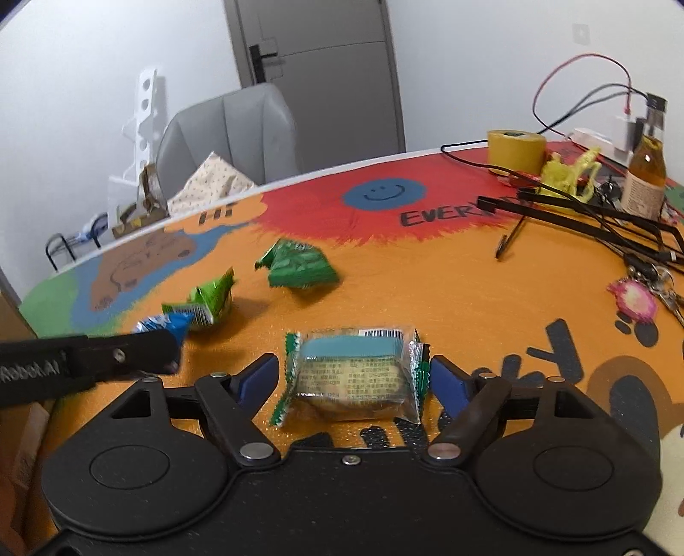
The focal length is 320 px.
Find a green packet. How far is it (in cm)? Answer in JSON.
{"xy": [295, 265], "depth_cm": 21.7}
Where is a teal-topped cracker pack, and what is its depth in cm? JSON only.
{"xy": [343, 373], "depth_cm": 13.1}
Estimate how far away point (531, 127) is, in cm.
75.3
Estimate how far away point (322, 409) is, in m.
0.13
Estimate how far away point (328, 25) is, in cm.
135.8
